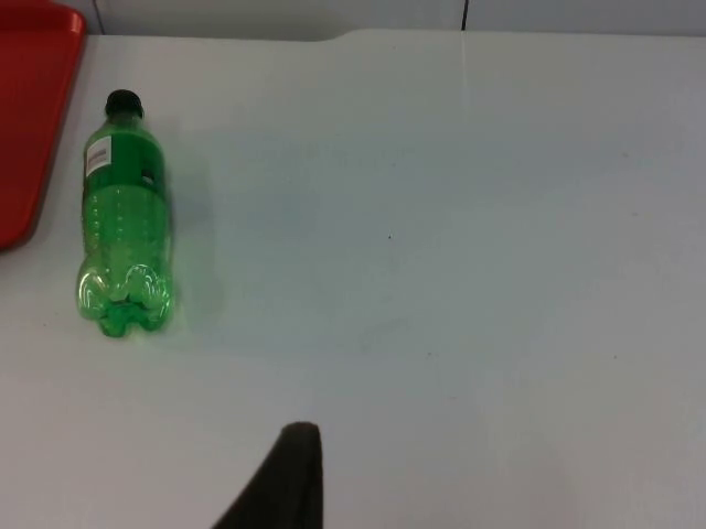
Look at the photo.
proximity winner point (190, 416) vs point (204, 138): Point (190, 416)
point (536, 239) z distance from camera: 0.531 m
distant one of point (255, 428), point (505, 142): Point (505, 142)
Euclidean point (505, 142)–point (255, 428): 0.347 m
Euclidean point (392, 123)–point (536, 239): 0.182 m
